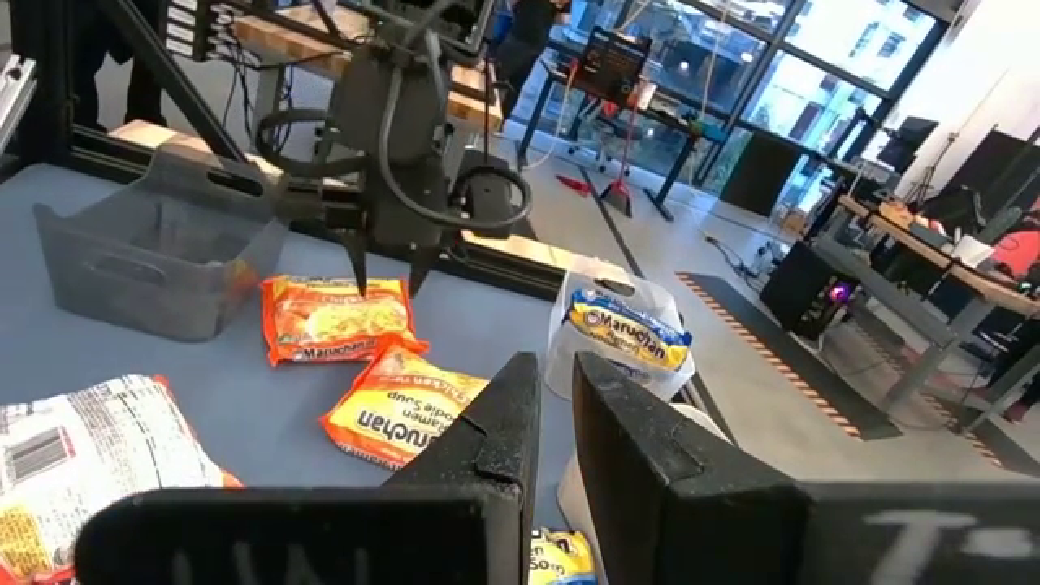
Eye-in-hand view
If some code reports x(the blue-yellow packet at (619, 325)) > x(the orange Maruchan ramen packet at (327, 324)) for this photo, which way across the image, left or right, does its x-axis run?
Right
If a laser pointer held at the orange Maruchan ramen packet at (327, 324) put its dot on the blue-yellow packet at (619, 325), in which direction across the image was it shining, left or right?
Right
